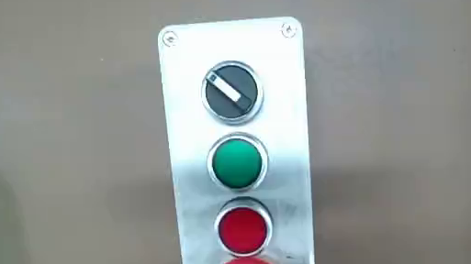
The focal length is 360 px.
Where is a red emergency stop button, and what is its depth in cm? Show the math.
Position in the image: (244, 223)
Edges: (243, 198), (243, 256)
Apparent size = 256 - 198 = 58 px
Real size ≈ 2.8 cm
Depth = focal length * real size / apparent size = 360 * 2.8 / 58 = 17.4 cm
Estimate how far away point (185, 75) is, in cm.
17.3
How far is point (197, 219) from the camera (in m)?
0.181
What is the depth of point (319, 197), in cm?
25.0
